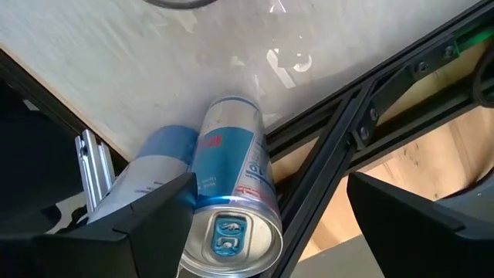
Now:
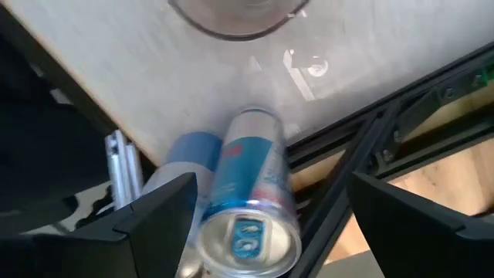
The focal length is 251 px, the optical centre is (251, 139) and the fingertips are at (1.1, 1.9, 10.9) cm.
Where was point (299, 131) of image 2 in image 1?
[278, 118]
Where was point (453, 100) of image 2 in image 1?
[427, 74]
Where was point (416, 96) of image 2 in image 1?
[389, 73]
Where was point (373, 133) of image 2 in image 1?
[349, 114]
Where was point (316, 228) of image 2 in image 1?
[290, 221]
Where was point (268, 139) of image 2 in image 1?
[249, 130]
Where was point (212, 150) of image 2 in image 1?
[188, 142]
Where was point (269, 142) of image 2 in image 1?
[250, 133]
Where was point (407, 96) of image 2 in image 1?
[380, 73]
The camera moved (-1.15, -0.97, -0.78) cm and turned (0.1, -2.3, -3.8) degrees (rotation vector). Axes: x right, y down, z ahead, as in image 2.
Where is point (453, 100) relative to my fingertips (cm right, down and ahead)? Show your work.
Match in image 1: (427, 74)
Lens distortion: small
Corrected for the turn = (427, 74) rotated by (-0.1, 2.3, 3.8) degrees = (446, 85)
Parallax in y = 85 - 100 = -15 px
Pixels from centre = 85 - 139 = -54 px
Depth = (focal length * move down - pixels from centre * move ahead) / parallax = (251 * (-0.97) - (-54) * (-0.78)) / (-15) = (-243.47 - 42.12) / (-15) = -285.59 / (-15) = 19.0 cm
Right of the camera ≈ 15.5 cm
Down from the camera ≈ -3.0 cm
From the fingertips = (right, down, depth) - fingertips = (15.5, -3.0, 19.0) - (1.1, 1.9, 10.9) = (14.4, -4.9, 8.1) cm
Between the fingers? no
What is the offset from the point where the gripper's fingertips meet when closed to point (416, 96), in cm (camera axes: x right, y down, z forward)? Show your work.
Match in image 1: (389, 73)
Lens distortion: small
Corrected for the turn = (389, 73) rotated by (-0.1, 2.3, 3.8) degrees = (407, 82)
Parallax in y = 82 - 96 = -14 px
Pixels from centre = 82 - 139 = -57 px
Depth = (focal length * move down - pixels from centre * move ahead) / parallax = (251 * (-0.97) - (-57) * (-0.78)) / (-14) = (-243.47 - 44.46) / (-14) = -287.93 / (-14) = 20.6 cm
Right of the camera = (x - centre x) * depth / focal length = (416 - 251) * 20.6 / 251 = 13.5 cm
Down from the camera = (y - centre y) * depth / focal length = (96 - 139) * 20.6 / 251 = -3.5 cm
From the fingertips = (right, down, depth) - fingertips = (13.5, -3.5, 20.6) - (1.1, 1.9, 10.9) = (12.4, -5.4, 9.7) cm
Between the fingers? no
